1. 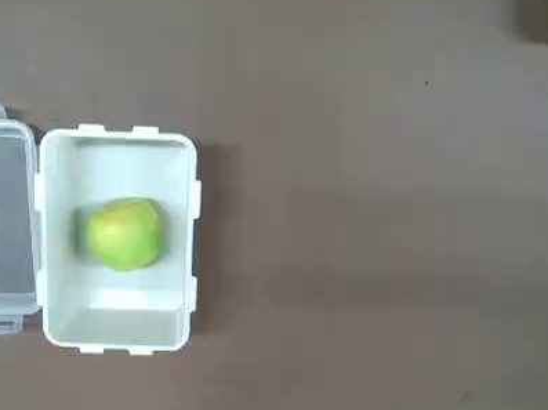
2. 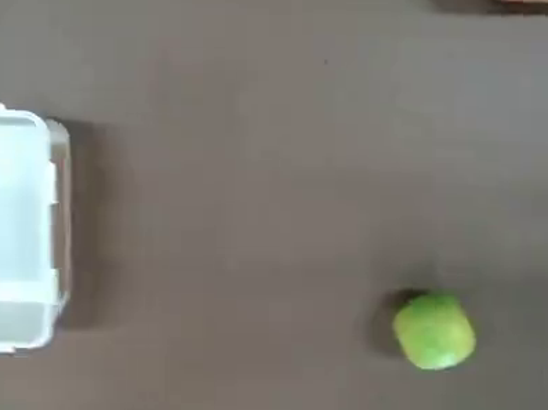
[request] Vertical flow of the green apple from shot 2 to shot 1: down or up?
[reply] up
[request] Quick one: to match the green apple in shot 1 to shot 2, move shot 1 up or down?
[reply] down
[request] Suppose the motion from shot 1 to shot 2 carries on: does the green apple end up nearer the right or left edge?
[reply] right
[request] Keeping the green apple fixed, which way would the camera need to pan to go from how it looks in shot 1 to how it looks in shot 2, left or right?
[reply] left
